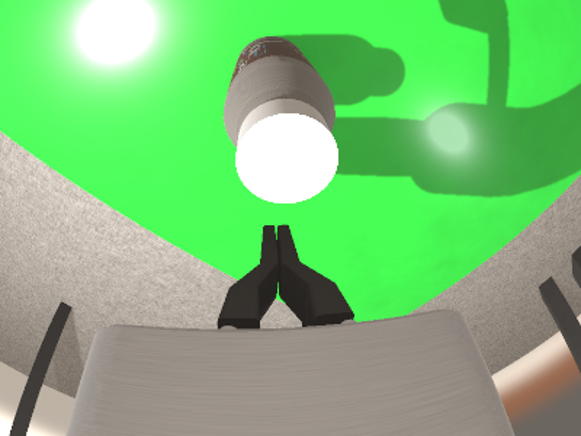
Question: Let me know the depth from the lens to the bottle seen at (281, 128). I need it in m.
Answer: 0.083 meters

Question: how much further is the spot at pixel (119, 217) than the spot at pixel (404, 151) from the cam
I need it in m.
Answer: 0.873 meters

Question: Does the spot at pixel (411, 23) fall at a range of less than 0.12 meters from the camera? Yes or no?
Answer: no

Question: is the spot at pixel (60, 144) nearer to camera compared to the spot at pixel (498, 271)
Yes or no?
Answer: yes

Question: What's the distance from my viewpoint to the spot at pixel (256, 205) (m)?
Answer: 0.245 meters

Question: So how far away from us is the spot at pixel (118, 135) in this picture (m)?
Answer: 0.195 meters

